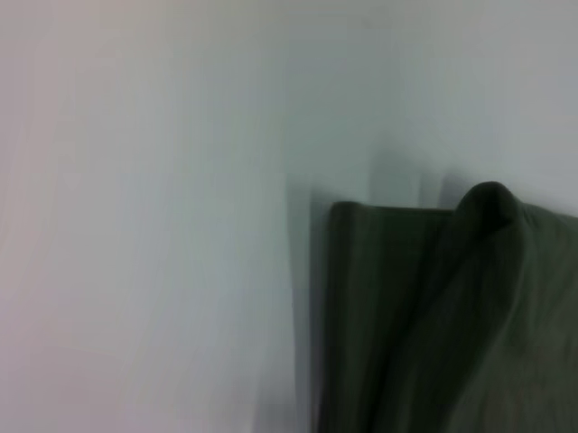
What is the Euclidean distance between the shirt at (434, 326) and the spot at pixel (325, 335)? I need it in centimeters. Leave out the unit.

4.1

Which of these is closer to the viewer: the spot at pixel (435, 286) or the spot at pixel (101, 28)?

spot at pixel (101, 28)

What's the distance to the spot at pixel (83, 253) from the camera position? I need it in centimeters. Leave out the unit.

15.1

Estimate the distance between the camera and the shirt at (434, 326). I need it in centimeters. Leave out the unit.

20.5

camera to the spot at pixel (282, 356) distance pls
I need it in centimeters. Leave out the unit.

18.9

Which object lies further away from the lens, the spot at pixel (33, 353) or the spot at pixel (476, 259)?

spot at pixel (476, 259)

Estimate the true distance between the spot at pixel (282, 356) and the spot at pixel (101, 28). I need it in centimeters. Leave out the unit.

11.8

